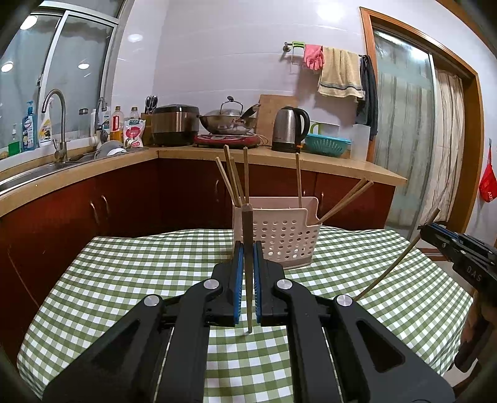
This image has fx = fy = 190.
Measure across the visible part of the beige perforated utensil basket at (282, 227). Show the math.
Real size ≈ 15.3 cm
Edge pixels: (285, 197), (285, 268)
Size in the image = 268 − 197 = 71 px
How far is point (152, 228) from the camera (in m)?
0.856
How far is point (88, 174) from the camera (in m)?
0.451
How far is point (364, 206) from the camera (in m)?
0.691
